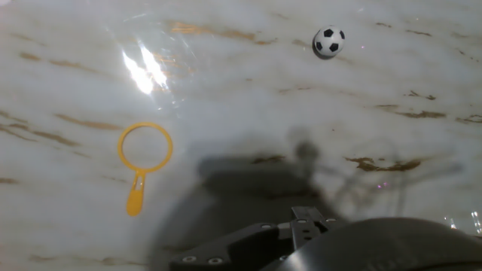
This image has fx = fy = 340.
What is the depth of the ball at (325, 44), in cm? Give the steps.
Physical size ≈ 3.7 cm
Edges: (317, 53), (340, 30)
Apparent size = sqrt((340 - 317)^2 + (53 - 30)^2) = 33 px
Distance from the camera = focal length * physical size / apparent size = 340 * 3.7 / 33 = 38.1 cm
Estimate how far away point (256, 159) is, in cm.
42.3
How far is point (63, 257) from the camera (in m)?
0.39
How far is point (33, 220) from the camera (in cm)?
38.2
